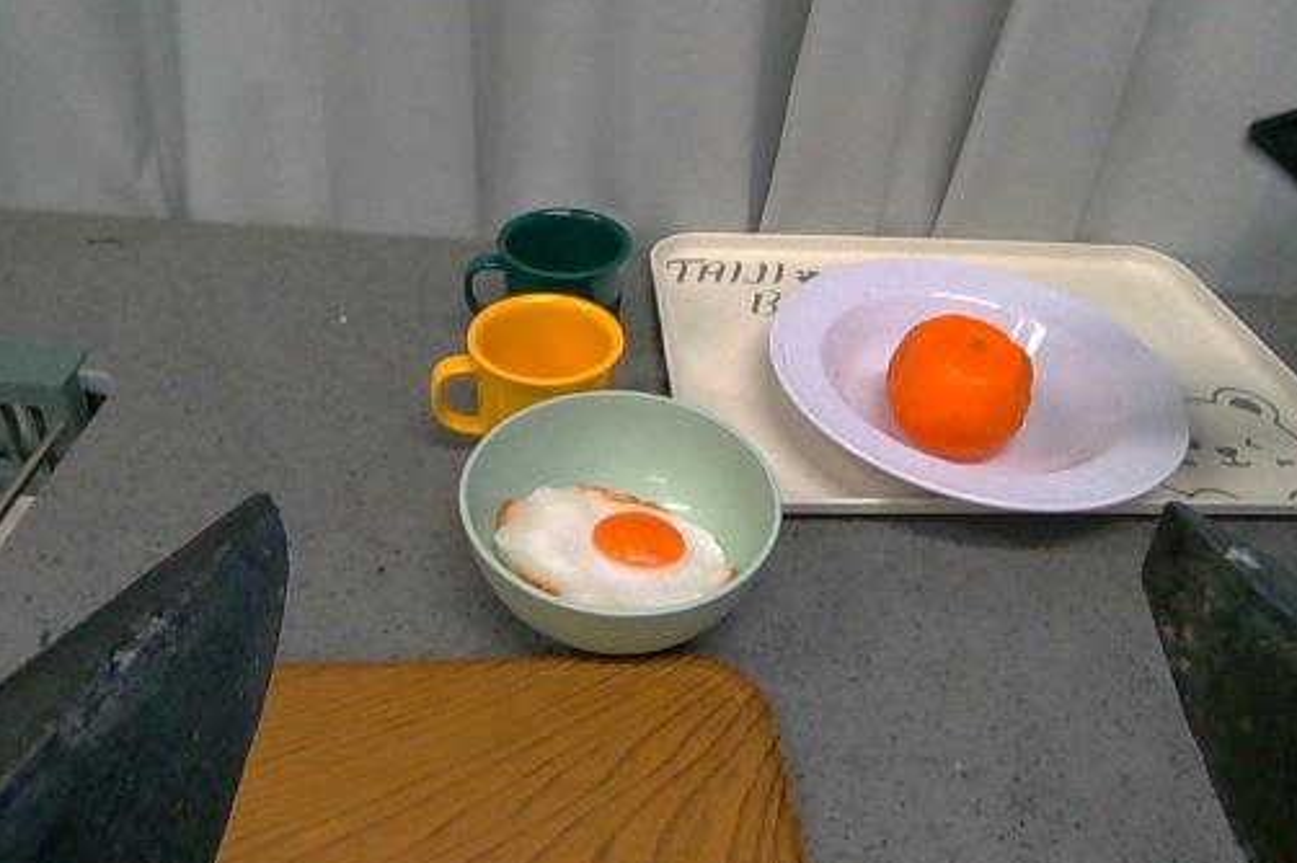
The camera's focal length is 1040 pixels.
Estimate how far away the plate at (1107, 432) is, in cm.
54.4
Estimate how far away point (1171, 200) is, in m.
0.70
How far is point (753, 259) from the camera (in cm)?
71.0
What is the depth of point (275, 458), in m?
0.53
